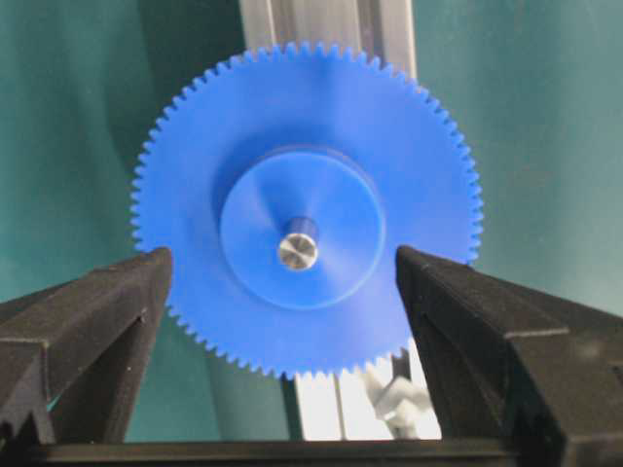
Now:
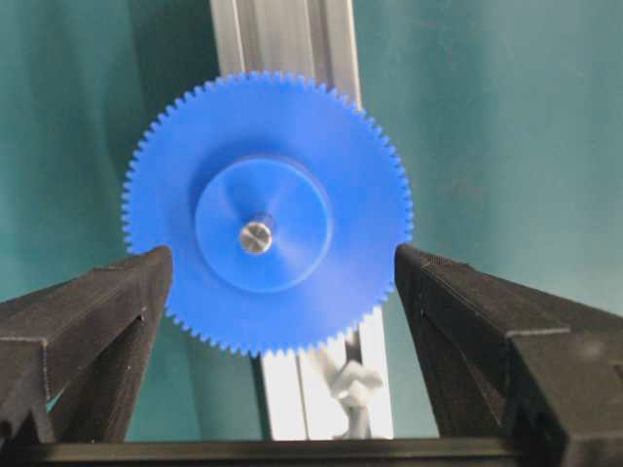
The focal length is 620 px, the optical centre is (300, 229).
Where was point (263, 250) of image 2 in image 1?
[307, 266]
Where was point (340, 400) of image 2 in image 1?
[386, 421]
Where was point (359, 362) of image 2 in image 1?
[408, 378]
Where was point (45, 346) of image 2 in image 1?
on the gripper
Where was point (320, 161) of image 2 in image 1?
[372, 153]
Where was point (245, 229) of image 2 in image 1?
[285, 241]
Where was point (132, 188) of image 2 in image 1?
[143, 186]
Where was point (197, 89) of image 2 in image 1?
[220, 65]
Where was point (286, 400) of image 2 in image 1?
[324, 419]
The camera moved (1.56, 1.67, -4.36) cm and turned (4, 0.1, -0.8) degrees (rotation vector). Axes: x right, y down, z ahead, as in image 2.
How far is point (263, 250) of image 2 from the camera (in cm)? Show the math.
Match in image 1: (307, 266)
Lens distortion: small
Without the rotation = (307, 266) rotated by (-4, -0.1, 0.8) degrees = (305, 310)
Shift in y = 310 - 250 = 60 px
Pixels from centre = 310 - 229 = 81 px
Depth = (focal length * move down - pixels from centre * move ahead) / shift = (620 * 1.67 - 81 * (-4.36)) / 60 = (1035.4 - (-353.16)) / 60 = 1388.56 / 60 = 23.1 cm
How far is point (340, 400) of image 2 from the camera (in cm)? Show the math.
Match in image 1: (386, 421)
Lens distortion: small
Without the rotation = (386, 421) rotated by (-4, -0.1, 0.8) degrees = (384, 471)
Shift in y = 471 - 400 = 71 px
Pixels from centre = 471 - 229 = 242 px
Depth = (focal length * move down - pixels from centre * move ahead) / shift = (620 * 1.67 - 242 * (-4.36)) / 71 = (1035.4 - (-1055.12)) / 71 = 2090.52 / 71 = 29.4 cm
